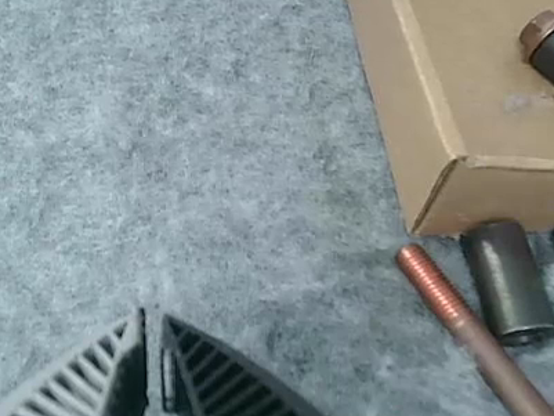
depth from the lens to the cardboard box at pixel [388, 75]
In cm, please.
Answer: That's 22.0 cm.
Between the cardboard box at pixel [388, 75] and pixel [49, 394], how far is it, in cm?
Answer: 16.1 cm or so.
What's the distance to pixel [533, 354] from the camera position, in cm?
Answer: Around 18.5 cm.
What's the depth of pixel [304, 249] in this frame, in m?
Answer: 0.198 m, roughly.
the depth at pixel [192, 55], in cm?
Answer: Looks like 24.0 cm.
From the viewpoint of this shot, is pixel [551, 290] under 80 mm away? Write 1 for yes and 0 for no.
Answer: 0
